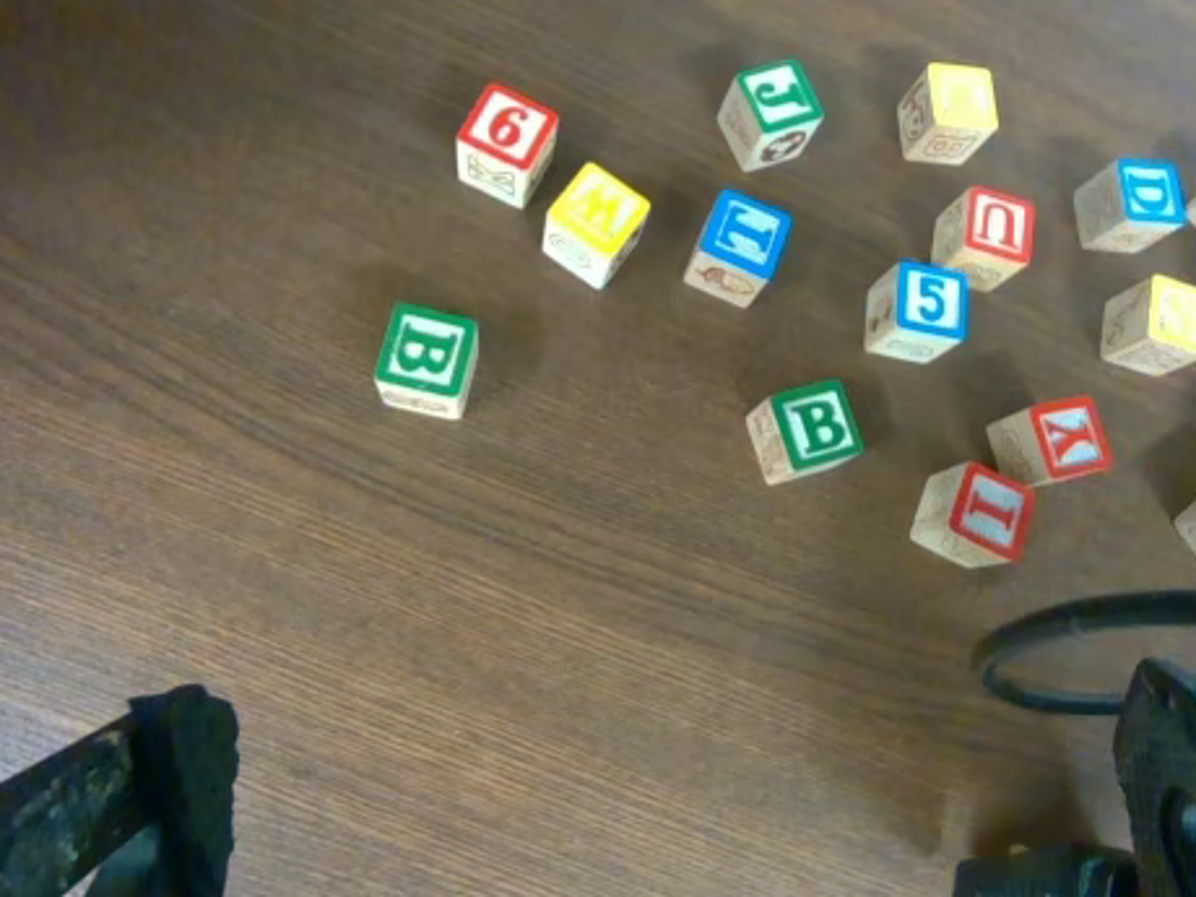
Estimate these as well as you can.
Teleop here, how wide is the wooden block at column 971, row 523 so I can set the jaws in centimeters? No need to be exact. 4 centimetres
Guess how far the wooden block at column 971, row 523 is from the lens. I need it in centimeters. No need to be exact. 32 centimetres
